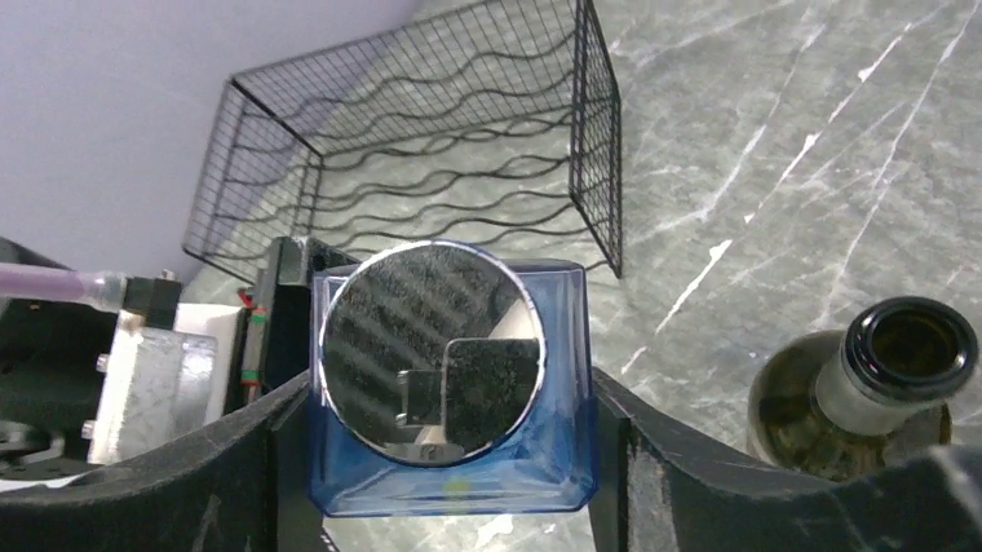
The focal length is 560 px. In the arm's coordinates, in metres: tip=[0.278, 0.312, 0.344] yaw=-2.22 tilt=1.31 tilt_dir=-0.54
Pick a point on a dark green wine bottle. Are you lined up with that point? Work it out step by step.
Dark green wine bottle: pixel (910, 332)
Going straight down, the gripper lands at: (458, 378)
Offset right in the picture ≈ 0.114 m
Offset up in the picture ≈ 0.011 m
Picture right, in the arm's axes = (cos(yaw), sin(yaw)) = (cos(-2.22), sin(-2.22)) = (-0.605, -0.797)
Picture up, in the arm's axes = (-sin(yaw), cos(yaw)) = (0.797, -0.605)
Move = offset right * picture right + offset up * picture up = 0.114 * (-0.605, -0.797) + 0.011 * (0.797, -0.605) = (-0.060, -0.098) m
New position = tip + move = (0.278, 0.312) + (-0.060, -0.098) = (0.218, 0.214) m
Distance to move = sqrt((-0.060)^2 + (-0.098)^2) = 0.115 m
Lined up (within 0.02 m)? 0.115 >= 0.02, so no
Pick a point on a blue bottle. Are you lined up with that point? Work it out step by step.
Blue bottle: pixel (452, 403)
Going straight down, the gripper lands at: (458, 378)
Offset right in the picture ≈ 0.015 m
Offset up in the picture ≈ -0.016 m
Picture right, in the arm's axes = (cos(yaw), sin(yaw)) = (cos(-2.22), sin(-2.22)) = (-0.605, -0.797)
Picture up, in the arm's axes = (-sin(yaw), cos(yaw)) = (0.797, -0.605)
Move = offset right * picture right + offset up * picture up = 0.015 * (-0.605, -0.797) + (-0.016) * (0.797, -0.605) = (-0.022, -0.002) m
New position = tip + move = (0.278, 0.312) + (-0.022, -0.002) = (0.256, 0.310) m
Distance to move = sqrt((-0.022)^2 + (-0.002)^2) = 0.022 m
Lined up (within 0.02 m)? 0.022 >= 0.02, so no
